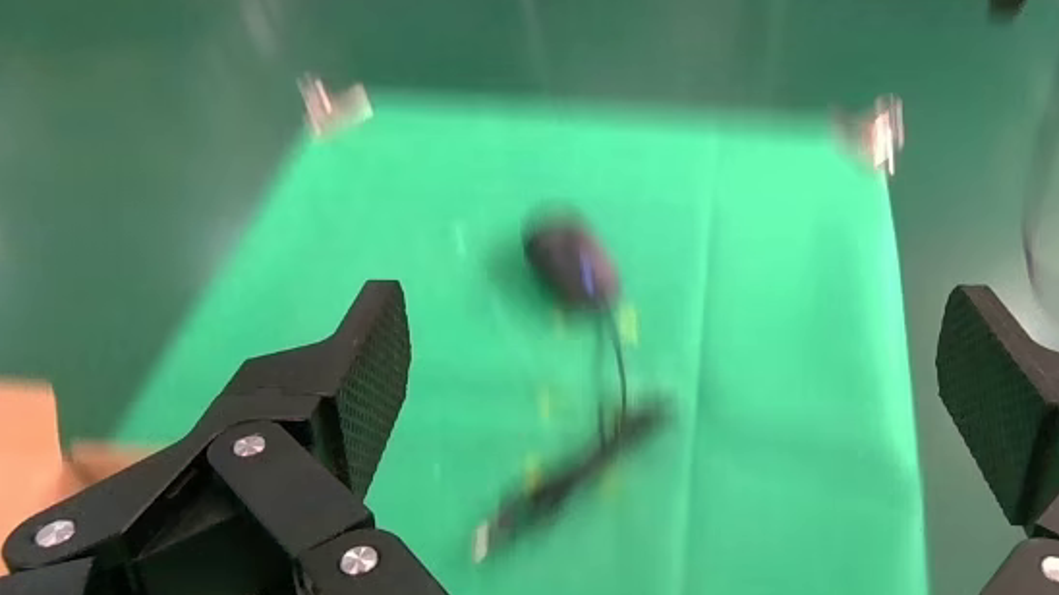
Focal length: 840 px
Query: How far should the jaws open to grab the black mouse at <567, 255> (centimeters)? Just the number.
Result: 5.5
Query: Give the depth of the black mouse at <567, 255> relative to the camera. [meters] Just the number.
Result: 0.662
